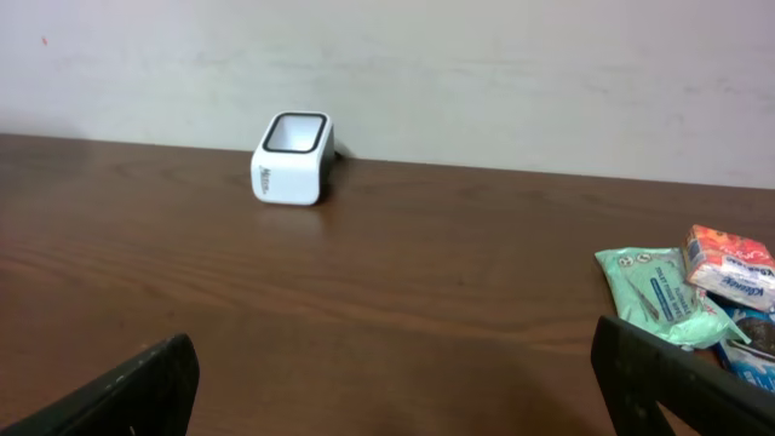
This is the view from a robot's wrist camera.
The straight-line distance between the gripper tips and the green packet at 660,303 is 31.7cm.
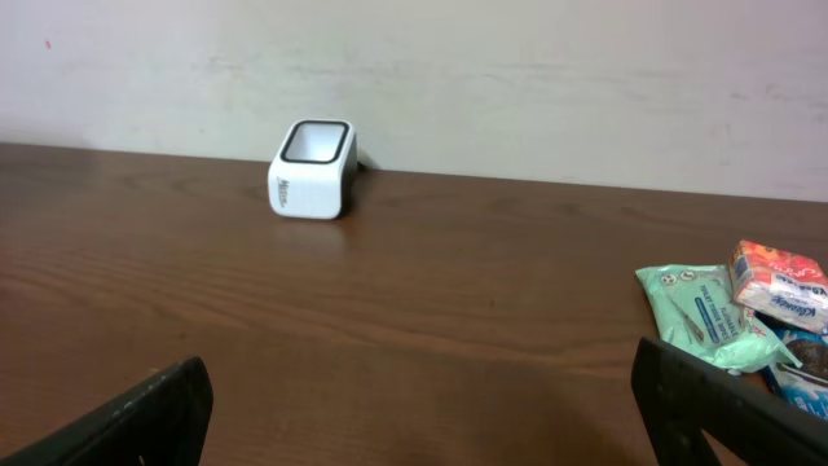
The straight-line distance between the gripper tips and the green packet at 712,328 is 31.4cm.
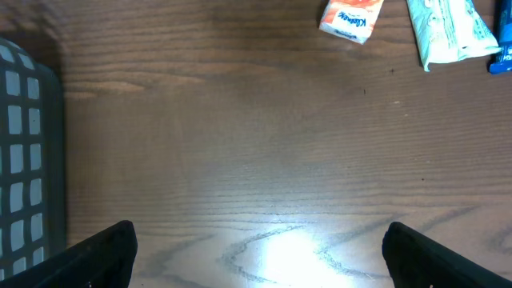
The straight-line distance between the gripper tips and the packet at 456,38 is 30.7cm.
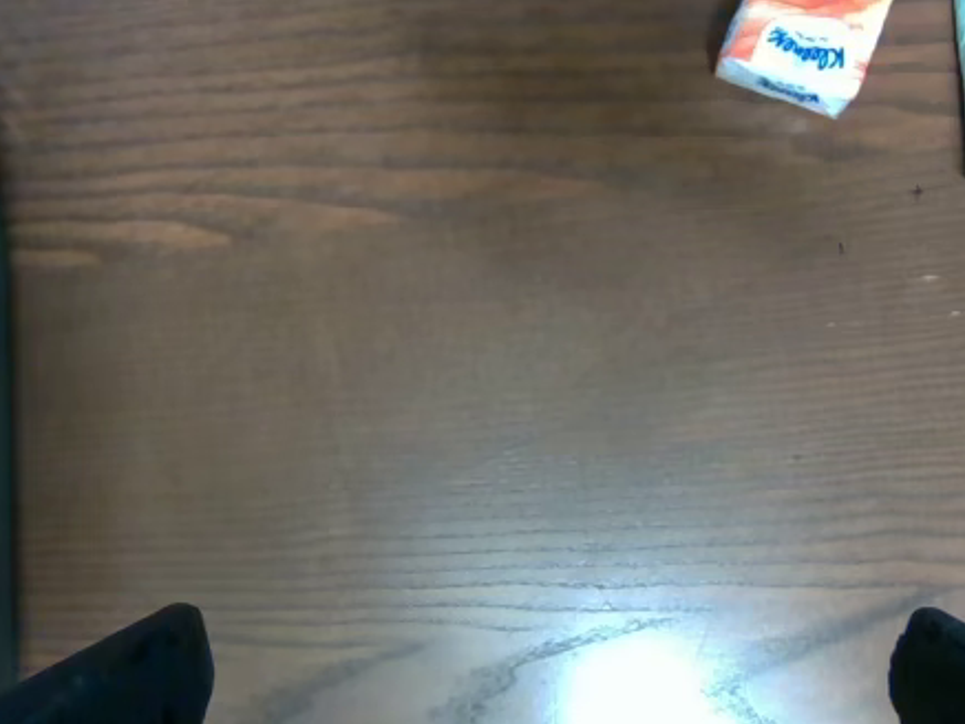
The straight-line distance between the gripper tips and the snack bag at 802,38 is 25.7cm.
